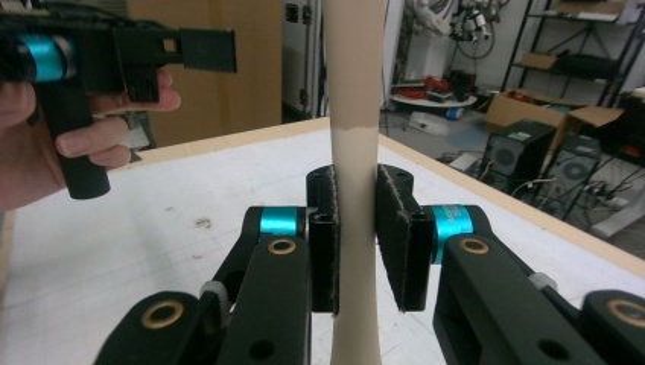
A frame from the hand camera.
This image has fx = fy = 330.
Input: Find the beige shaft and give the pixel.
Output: (353, 114)
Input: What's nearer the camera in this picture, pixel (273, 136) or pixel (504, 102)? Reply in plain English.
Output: Pixel (273, 136), by the look of it.
